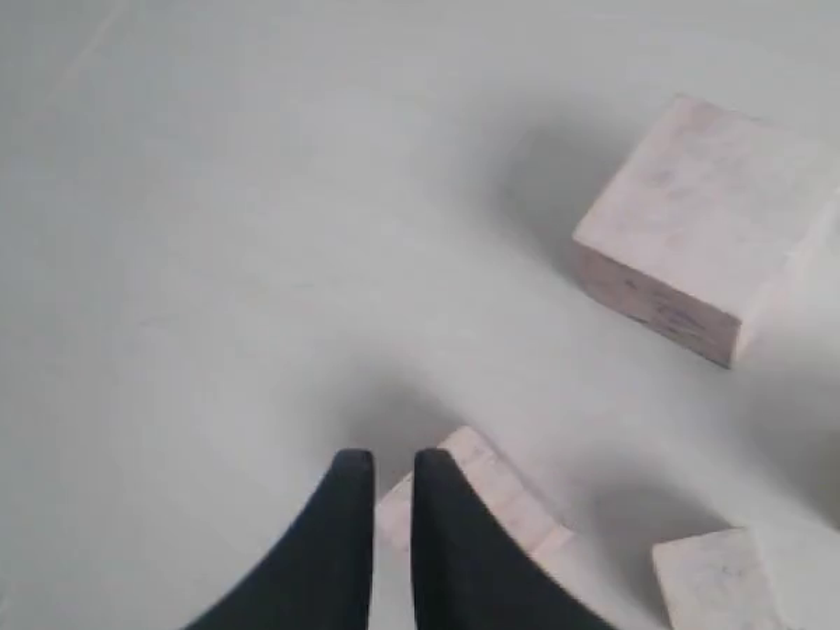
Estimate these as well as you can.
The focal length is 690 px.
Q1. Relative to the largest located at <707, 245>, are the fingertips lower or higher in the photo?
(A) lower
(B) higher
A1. (A) lower

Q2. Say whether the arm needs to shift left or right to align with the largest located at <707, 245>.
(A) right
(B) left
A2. (A) right

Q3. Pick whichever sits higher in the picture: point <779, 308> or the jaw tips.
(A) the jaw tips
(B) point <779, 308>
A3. (B) point <779, 308>

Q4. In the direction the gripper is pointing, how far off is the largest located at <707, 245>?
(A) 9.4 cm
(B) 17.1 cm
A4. (B) 17.1 cm

